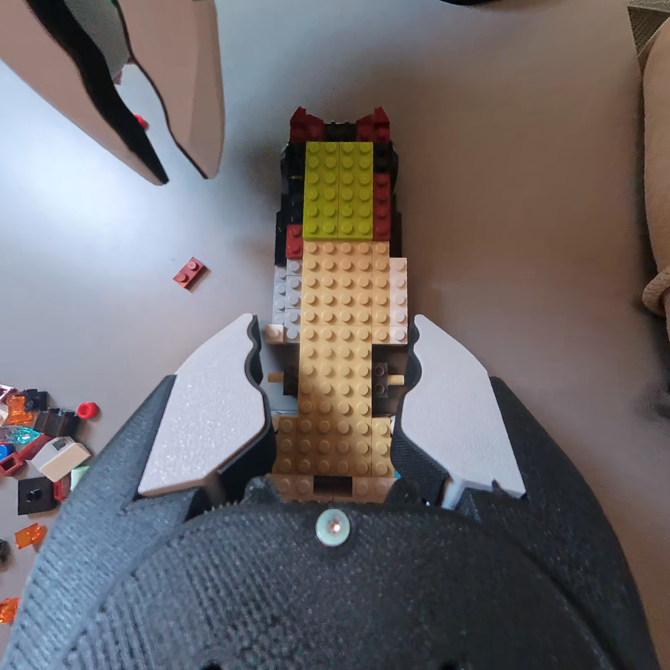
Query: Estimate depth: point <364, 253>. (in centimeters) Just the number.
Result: 13.0
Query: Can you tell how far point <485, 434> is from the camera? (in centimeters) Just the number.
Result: 7.2
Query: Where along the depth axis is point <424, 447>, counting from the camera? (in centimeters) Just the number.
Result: 6.8
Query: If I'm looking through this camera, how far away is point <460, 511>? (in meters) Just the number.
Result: 0.062
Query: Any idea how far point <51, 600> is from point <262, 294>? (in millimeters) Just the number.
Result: 123
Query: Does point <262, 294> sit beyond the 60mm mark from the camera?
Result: yes
